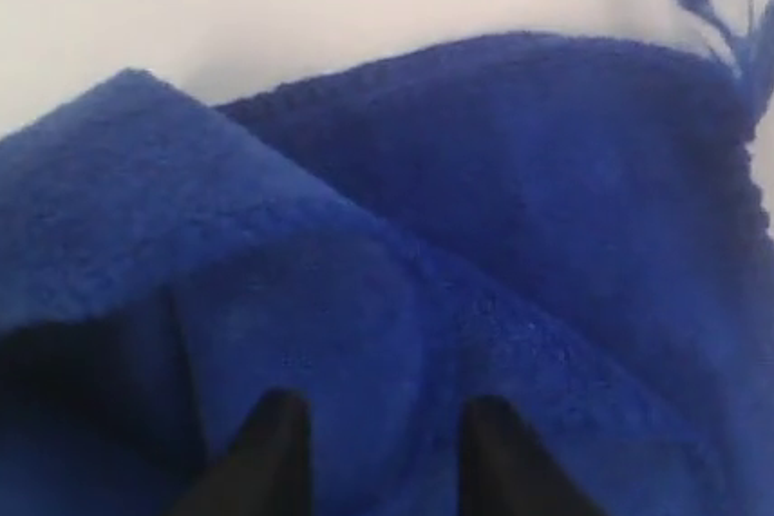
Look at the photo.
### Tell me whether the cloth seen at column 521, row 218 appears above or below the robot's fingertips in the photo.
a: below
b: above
b

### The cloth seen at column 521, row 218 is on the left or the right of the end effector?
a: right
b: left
a

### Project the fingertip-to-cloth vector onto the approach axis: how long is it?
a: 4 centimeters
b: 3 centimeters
a

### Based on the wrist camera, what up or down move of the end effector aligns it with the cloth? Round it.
up 2 centimeters

